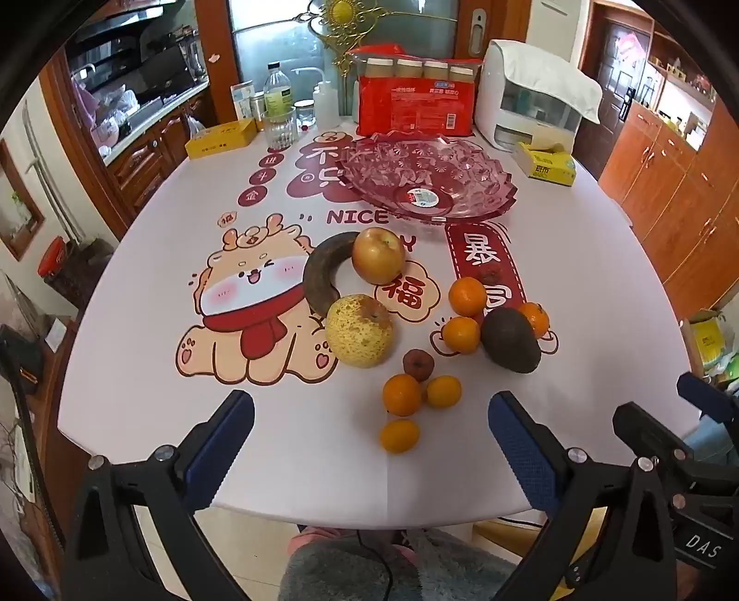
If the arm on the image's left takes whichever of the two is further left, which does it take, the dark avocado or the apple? the apple
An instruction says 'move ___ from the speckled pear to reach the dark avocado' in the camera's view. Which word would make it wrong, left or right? left
